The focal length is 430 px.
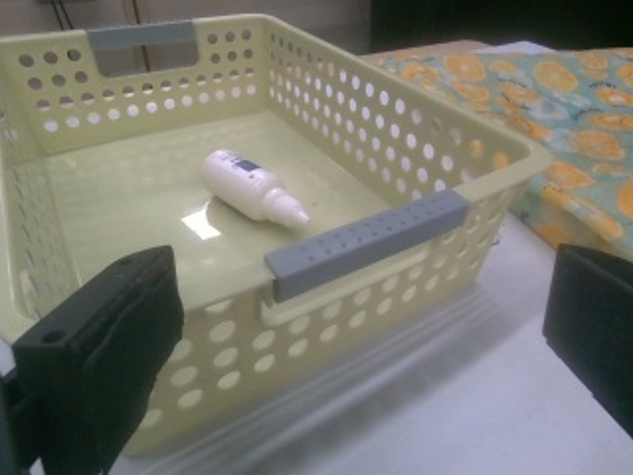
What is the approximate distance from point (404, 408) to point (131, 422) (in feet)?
0.460

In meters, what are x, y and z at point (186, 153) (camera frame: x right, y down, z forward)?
(-0.103, -0.067, 0.341)

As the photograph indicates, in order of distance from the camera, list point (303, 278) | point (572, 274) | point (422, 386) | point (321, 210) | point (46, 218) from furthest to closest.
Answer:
point (321, 210) → point (46, 218) → point (422, 386) → point (303, 278) → point (572, 274)

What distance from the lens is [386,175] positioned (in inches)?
11.23

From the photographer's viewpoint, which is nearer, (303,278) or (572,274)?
(572,274)

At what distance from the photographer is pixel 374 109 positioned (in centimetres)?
27.8

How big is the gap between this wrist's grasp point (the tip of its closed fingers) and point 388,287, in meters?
0.076

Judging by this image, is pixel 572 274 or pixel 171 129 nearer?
pixel 572 274

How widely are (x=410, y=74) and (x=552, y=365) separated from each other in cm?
33.6

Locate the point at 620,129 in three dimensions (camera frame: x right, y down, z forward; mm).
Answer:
(279, -99, 388)

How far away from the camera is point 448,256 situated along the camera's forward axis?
196mm

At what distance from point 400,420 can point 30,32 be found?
145.5 cm

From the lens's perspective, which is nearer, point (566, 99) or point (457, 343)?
point (457, 343)

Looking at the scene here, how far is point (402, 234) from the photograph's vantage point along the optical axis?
0.145 m

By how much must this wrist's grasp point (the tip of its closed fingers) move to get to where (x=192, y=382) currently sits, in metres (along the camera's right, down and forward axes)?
(-0.055, 0.045, 0.039)

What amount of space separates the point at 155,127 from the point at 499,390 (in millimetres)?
321

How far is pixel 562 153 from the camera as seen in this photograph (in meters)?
0.353

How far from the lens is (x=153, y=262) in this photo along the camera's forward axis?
0.268ft

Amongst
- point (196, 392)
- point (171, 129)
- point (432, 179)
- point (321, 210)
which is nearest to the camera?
point (196, 392)

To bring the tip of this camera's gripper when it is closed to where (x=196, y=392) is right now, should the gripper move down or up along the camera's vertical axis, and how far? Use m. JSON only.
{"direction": "down", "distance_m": 0.051}

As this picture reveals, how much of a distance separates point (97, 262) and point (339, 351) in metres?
0.146

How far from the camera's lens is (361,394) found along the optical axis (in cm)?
19.0

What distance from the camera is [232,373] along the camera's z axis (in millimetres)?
161

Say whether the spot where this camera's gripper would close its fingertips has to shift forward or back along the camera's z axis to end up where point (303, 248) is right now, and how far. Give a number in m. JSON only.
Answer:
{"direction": "forward", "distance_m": 0.021}

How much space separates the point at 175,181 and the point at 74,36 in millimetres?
125

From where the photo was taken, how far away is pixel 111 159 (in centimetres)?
32.9

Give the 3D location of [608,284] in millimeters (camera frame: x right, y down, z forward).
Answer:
(52, 8, 76)
